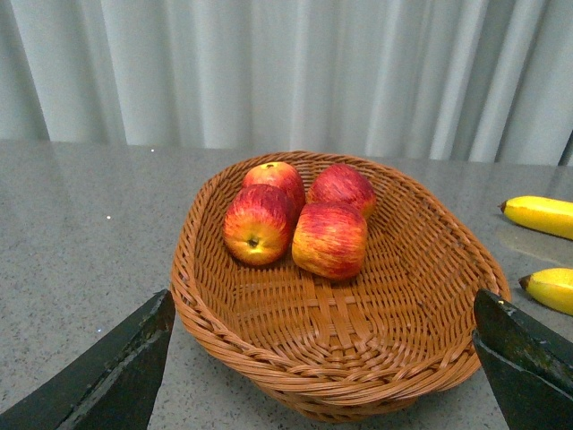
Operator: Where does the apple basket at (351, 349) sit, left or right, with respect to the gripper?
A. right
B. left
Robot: A. right
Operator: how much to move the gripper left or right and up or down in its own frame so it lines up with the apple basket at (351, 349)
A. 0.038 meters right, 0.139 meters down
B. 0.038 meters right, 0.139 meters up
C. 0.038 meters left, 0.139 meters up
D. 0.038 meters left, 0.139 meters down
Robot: A. 0.038 meters right, 0.139 meters down
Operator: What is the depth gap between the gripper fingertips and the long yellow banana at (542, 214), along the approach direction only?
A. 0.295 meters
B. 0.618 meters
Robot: A. 0.295 meters
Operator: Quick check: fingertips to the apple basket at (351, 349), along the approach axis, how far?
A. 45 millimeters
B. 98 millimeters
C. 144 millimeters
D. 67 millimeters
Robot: B. 98 millimeters
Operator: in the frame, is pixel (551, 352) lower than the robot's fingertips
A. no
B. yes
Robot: B. yes
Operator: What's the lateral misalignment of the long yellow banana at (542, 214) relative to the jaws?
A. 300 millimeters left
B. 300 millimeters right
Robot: B. 300 millimeters right
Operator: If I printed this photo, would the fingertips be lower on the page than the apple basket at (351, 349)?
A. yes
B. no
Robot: B. no
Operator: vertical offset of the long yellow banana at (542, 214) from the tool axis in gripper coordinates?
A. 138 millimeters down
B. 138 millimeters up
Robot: A. 138 millimeters down
